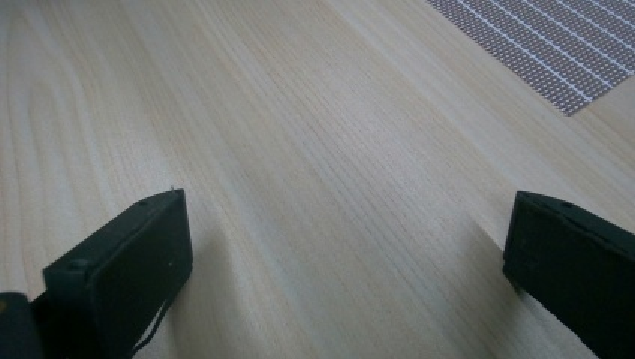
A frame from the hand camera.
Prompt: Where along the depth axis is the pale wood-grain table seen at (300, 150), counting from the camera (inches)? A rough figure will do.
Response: 6 inches

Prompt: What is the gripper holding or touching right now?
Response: The gripper isn't holding anything; its jaws are open with nothing between them.

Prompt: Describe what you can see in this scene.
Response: The view looks down on a pale surface with a wood-grain pattern. Two dark gripper fingers show at the lower left and lower right. In the upper right corner is part of a woven, grey-brown piece with lighter stripes, which looks like a mat.

